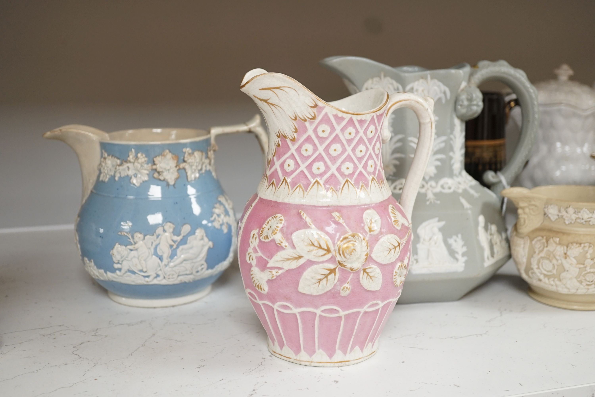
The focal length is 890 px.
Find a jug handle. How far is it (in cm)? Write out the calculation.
Position in the image: (526, 109)
Endpoints: (492, 62), (515, 177)
Span in pixels = √((515 − 492)² + (177 − 62)²) = 117 px
Physical span ≈ 9.7 cm
Distance from the camera = focal length × physical span / span in pixels = 890 × 9.7 / 117 = 73.8 cm
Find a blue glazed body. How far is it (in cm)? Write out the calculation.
Position in the image: (156, 221)
Endpoints: (145, 297), (166, 143)
Span in pixels = √((166 − 145)² + (297 − 143)²) = 155 px
Physical span ≈ 12.3 cm
Distance from the camera = focal length × physical span / span in pixels = 890 × 12.3 / 155 = 70.6 cm
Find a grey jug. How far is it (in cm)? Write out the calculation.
Position in the image: (445, 183)
Endpoints: (431, 71), (467, 292)
Span in pixels = √((467 − 431)² + (292 − 71)²) = 224 px
Physical span ≈ 17.8 cm
Distance from the camera = focal length × physical span / span in pixels = 890 × 17.8 / 224 = 70.7 cm
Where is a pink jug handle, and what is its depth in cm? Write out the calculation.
Position in the image: (422, 141)
Endpoints: (410, 218), (413, 93)
Span in pixels = √((413 − 410)² + (218 − 93)²) = 125 px
Physical span ≈ 9.0 cm
Distance from the camera = focal length × physical span / span in pixels = 890 × 9.0 / 125 = 64.1 cm
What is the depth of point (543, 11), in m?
0.97
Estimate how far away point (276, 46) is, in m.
0.91
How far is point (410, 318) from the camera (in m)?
0.70
